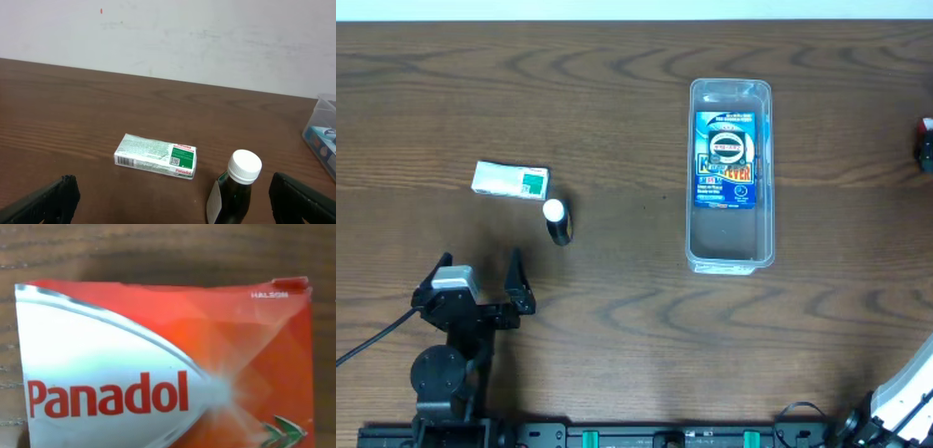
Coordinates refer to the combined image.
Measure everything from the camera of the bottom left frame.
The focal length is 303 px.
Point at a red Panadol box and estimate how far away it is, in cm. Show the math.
Location: (166, 412)
Edges: (28, 412), (313, 409)
Size in the image = √((313 - 28)² + (412 - 409)²) = 285 px
True size ≈ 6.6 cm
Depth = focal length · true size / size in the image = 303 · 6.6 / 285 = 7.0 cm
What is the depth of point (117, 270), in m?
0.10
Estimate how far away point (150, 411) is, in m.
0.07
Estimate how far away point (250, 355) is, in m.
0.07
